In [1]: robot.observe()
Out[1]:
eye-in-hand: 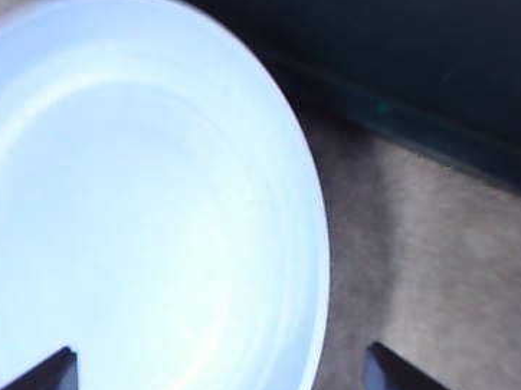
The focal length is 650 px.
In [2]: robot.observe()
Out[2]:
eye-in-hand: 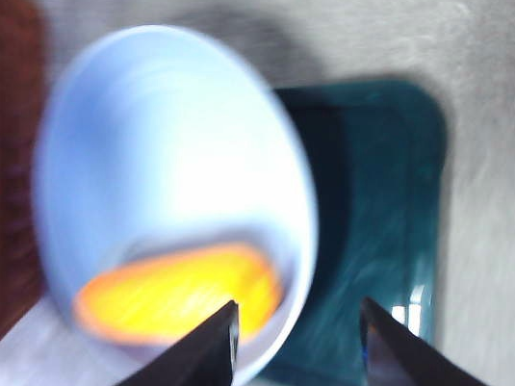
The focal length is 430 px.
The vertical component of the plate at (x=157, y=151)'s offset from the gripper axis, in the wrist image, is 10 mm up.
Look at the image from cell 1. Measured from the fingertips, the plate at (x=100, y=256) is 132 mm away.
